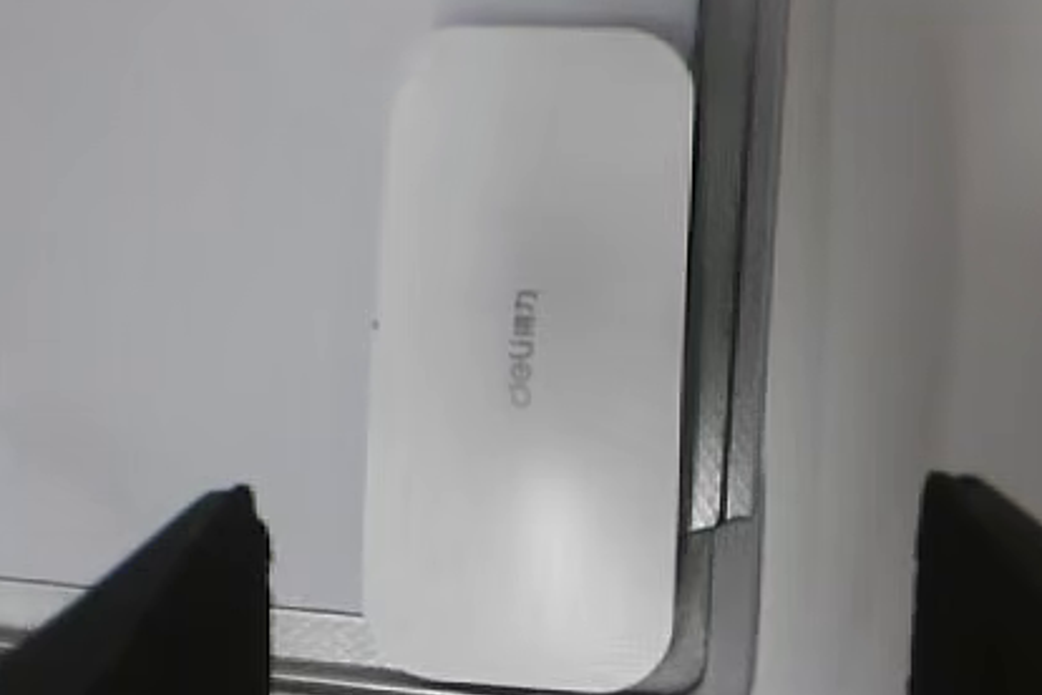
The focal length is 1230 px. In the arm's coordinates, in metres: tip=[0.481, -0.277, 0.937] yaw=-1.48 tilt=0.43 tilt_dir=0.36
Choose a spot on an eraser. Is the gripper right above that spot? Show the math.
Eraser: at (527, 353)
Where the gripper would land: (647, 429)
Error right in the picture: about -0.024 m
Error up in the picture: about 0.015 m
Picture right, in the arm's axes = (cos(yaw), sin(yaw)) = (cos(-1.48), sin(-1.48)) = (0.091, -0.996)
Picture up, in the arm's axes = (-sin(yaw), cos(yaw)) = (0.996, 0.091)
Move = error right * picture right + error up * picture up = -0.024 * (0.091, -0.996) + 0.015 * (0.996, 0.091) = (0.013, 0.025) m
Target = tip + move = (0.481, -0.277) + (0.013, 0.025) = (0.494, -0.252) m
Length of the move = sqrt(0.013^2 + 0.025^2) = 0.028 m
Lined up (within 0.02 m)? 0.028 >= 0.02, so no
